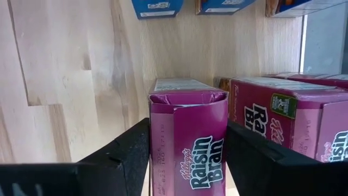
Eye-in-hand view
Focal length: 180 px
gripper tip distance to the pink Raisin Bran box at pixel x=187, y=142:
2.1 cm
